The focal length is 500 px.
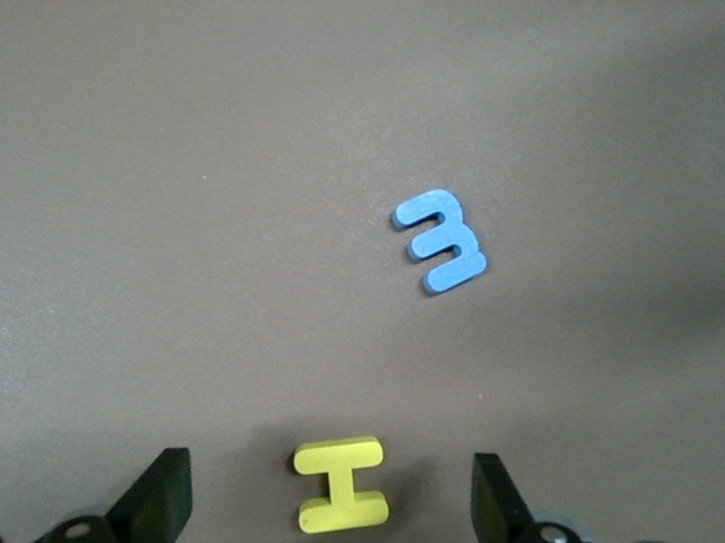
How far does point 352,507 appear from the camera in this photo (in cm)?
17.2

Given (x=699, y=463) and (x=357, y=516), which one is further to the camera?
(x=699, y=463)

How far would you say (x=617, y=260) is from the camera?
0.202 meters

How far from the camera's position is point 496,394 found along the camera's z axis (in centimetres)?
19.0

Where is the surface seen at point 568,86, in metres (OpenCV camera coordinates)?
(0.086, -0.077, 0.210)

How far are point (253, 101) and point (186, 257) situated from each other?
2.60 inches

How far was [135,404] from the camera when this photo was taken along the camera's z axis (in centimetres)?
17.7

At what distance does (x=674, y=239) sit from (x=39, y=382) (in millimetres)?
252

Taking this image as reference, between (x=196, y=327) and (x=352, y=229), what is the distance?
0.225ft

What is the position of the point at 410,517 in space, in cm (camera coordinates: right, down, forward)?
(1.8, 9.1, 18.1)

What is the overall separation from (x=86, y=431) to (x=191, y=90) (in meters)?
0.132

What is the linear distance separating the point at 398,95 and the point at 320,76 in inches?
1.26

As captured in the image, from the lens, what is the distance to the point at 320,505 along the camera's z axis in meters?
0.172

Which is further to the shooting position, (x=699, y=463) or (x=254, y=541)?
(x=699, y=463)

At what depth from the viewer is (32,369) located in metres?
0.174

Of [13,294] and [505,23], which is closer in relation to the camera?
[13,294]

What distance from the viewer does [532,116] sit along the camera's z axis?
0.207 meters

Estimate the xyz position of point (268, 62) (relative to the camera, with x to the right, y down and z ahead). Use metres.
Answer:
(-0.037, -0.082, 0.198)

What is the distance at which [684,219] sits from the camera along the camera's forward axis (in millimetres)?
208

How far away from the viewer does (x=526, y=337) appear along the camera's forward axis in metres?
0.194

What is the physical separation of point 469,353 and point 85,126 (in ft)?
0.551
